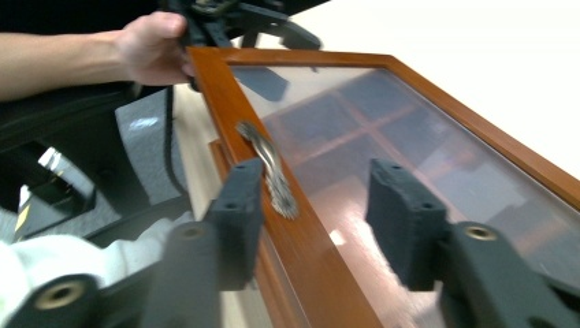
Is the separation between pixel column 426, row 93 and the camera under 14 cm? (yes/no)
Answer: no
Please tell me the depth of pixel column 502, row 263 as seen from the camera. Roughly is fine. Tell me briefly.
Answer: 6 cm, roughly.
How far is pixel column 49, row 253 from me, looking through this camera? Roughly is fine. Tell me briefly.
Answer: 32 cm or so.
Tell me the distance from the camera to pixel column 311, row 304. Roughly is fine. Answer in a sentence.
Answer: I'd say 9 cm.
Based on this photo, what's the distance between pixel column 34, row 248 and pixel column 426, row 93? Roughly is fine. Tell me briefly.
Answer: Somewhere around 44 cm.
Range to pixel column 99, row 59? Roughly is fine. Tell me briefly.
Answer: Approximately 33 cm.
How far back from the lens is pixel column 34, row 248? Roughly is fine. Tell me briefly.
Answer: Depth: 33 cm.
